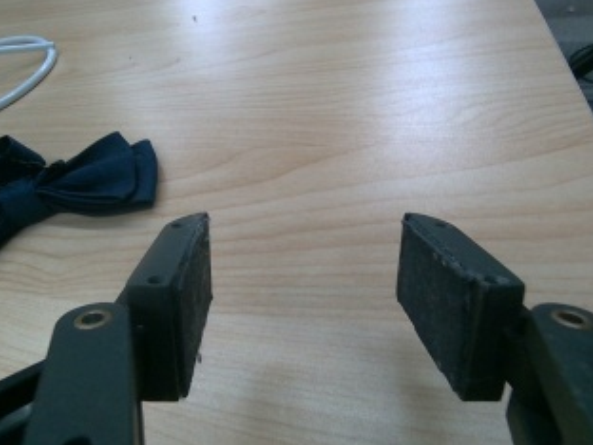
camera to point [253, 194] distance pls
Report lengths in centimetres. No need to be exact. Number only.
18
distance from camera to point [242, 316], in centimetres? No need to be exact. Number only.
14
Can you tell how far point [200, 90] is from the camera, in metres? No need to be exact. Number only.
0.24
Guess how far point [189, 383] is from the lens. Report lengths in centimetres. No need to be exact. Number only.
8
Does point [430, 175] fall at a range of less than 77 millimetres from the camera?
no
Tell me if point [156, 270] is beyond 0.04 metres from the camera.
yes
